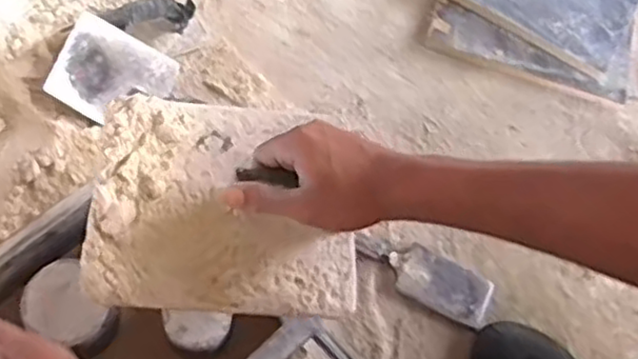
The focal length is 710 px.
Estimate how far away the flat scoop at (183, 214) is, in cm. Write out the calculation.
Endpoints: (80, 252), (356, 252)
Actual size ≈ 21.5 cm
Size in pixels = 356 - 80 = 276 px
Depth = focal length × actual size / size in pixels = 710 × 21.5 / 276 = 55.3 cm
